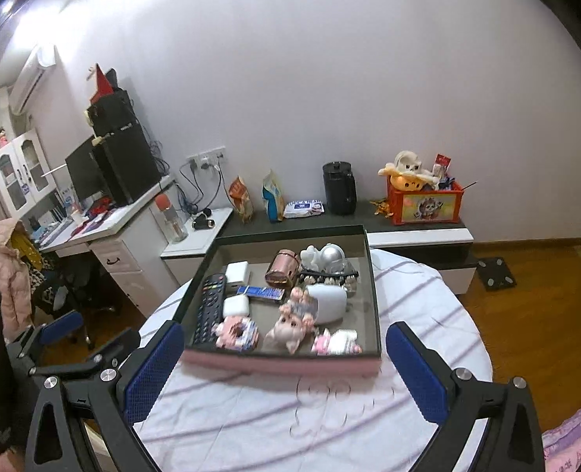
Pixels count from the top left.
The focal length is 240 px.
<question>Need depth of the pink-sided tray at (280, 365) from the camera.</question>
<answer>~242 millimeters</answer>
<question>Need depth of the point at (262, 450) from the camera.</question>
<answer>~185 millimeters</answer>
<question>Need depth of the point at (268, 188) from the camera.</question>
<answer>~1093 millimeters</answer>
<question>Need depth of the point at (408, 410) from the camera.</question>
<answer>~189 millimeters</answer>
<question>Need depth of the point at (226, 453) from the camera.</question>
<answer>~183 millimeters</answer>
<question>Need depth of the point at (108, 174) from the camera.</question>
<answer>~903 millimeters</answer>
